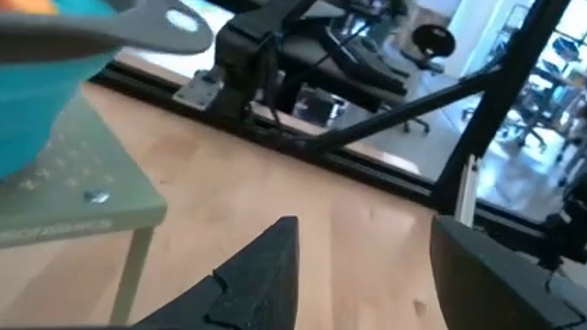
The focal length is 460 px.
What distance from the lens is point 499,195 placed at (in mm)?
3513

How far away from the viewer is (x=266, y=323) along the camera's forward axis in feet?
0.237

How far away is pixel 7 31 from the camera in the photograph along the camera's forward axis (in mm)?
109

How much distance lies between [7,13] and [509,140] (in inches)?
217.17

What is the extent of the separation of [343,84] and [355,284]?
0.663m

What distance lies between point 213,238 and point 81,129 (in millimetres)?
235

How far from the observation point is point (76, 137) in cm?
23.1

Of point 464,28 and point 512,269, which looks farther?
point 464,28

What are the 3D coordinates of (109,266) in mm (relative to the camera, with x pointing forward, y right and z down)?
(374, -147, 81)

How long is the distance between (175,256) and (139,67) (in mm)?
472

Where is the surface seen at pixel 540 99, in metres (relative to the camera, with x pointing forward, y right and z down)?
(4.891, 2.765, -0.730)

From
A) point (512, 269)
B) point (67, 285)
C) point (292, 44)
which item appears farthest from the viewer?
point (292, 44)

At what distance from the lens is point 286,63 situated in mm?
1081

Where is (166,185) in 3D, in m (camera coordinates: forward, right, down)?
(0.506, -0.139, 0.022)

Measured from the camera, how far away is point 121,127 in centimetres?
58.5

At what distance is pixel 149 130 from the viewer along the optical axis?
0.604 m

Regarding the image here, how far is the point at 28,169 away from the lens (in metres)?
0.193

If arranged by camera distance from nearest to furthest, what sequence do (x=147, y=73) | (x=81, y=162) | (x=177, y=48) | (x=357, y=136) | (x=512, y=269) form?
(x=512, y=269)
(x=177, y=48)
(x=81, y=162)
(x=357, y=136)
(x=147, y=73)

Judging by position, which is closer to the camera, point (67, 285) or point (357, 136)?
point (67, 285)

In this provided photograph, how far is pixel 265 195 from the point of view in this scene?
22.22 inches

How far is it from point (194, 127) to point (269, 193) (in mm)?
171

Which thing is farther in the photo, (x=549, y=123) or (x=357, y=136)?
(x=549, y=123)

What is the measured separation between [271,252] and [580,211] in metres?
0.794
